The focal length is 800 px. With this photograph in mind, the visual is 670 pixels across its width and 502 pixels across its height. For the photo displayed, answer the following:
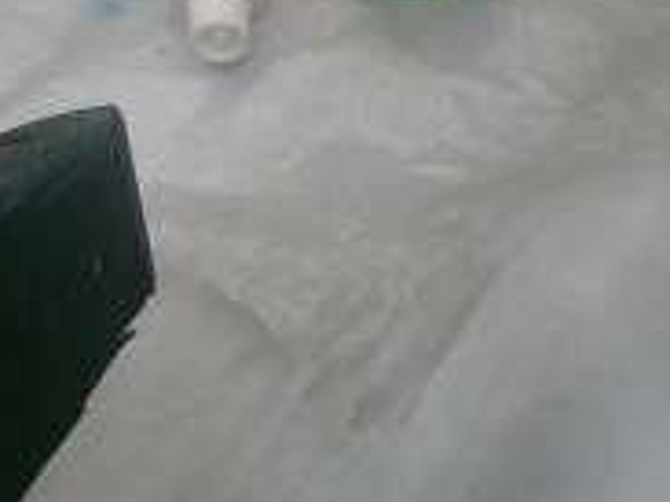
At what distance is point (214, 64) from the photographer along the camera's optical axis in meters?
0.202

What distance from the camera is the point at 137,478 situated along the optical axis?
0.157 metres

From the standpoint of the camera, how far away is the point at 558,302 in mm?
168

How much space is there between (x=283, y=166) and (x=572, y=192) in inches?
2.65

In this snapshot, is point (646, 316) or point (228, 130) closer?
point (646, 316)

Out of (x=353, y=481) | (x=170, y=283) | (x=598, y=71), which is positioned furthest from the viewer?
(x=598, y=71)

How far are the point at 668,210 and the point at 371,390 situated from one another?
8.0cm

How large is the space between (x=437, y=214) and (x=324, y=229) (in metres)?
0.025

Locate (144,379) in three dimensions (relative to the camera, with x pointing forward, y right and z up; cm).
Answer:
(16.6, -3.5, -2.4)

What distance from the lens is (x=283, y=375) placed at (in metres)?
0.165

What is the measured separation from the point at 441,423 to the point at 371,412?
0.045 feet

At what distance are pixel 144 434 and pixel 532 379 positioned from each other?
0.245ft

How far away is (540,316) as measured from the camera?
0.546 feet

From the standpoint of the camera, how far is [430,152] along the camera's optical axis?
18.7 cm

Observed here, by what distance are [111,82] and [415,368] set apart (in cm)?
10.1

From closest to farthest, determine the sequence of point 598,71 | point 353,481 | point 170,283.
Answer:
1. point 353,481
2. point 170,283
3. point 598,71

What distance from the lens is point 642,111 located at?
7.46 inches

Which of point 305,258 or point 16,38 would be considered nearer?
point 305,258

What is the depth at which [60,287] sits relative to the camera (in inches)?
3.05

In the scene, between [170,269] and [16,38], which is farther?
[16,38]

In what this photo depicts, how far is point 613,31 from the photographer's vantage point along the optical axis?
202mm

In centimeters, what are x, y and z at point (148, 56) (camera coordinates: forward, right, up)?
(20.4, -4.4, 4.8)

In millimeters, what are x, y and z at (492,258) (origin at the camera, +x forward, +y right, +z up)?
(174, 35, -2)
